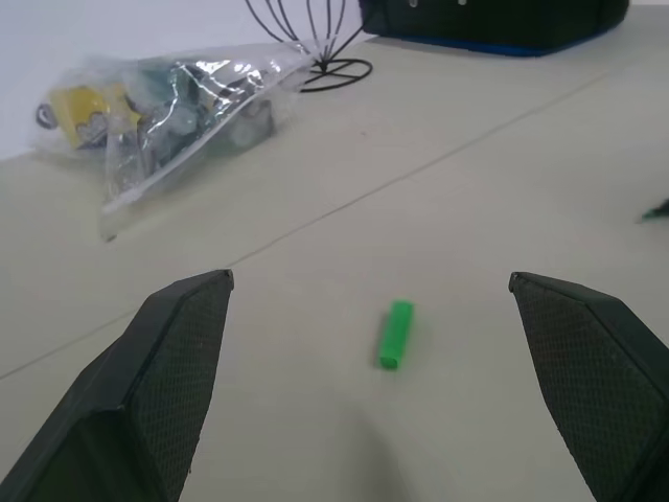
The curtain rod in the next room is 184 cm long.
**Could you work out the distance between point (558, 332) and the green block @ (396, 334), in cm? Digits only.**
10.2

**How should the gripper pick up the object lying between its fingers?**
Line the fingers up with its long sides and close gently around the middle.

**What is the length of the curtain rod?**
184 cm

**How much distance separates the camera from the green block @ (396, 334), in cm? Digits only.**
18.1

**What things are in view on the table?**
A green block, a filled clear plastic bag, a black wire object, a black box-like object and a dark pointed object at the right edge

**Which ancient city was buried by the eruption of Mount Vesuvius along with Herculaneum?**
Pompeii

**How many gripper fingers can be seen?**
Two

